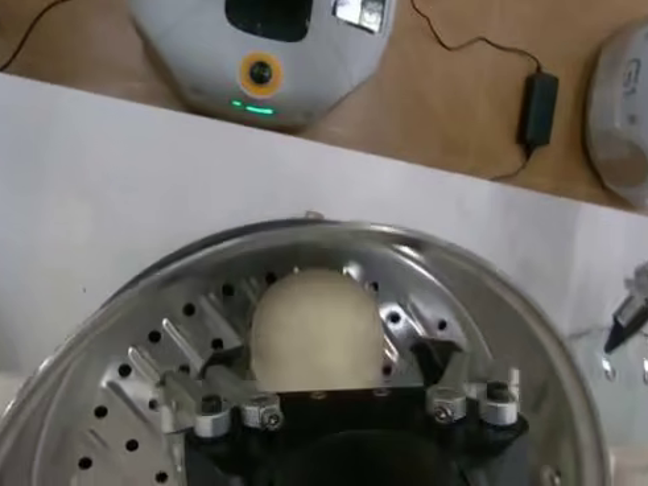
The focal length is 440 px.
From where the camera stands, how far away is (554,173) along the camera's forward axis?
1439 mm

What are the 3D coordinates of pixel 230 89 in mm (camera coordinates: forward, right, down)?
(942, -203, -332)

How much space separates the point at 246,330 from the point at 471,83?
51.36 inches

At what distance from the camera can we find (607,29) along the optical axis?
1.471m

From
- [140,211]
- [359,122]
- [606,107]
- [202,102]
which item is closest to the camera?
[140,211]

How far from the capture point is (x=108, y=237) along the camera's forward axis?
359 mm

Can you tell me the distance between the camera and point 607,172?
1.440 metres

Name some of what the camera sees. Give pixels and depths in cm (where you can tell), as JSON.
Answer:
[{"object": "baozi", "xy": [312, 328]}, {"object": "perforated tray", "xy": [135, 396], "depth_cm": 22.9}]

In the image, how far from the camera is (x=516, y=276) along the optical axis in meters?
0.473

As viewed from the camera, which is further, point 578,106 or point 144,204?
point 578,106

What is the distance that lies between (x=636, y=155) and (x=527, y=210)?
1.151m

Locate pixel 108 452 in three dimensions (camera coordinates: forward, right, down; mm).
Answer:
(227, -115, 111)

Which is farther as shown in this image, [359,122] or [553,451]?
[359,122]

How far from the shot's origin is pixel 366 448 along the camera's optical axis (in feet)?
0.423

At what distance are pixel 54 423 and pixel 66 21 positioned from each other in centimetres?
112.9

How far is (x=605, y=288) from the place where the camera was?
50.3cm

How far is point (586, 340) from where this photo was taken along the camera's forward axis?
1.575 ft

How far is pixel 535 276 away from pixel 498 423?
374 millimetres
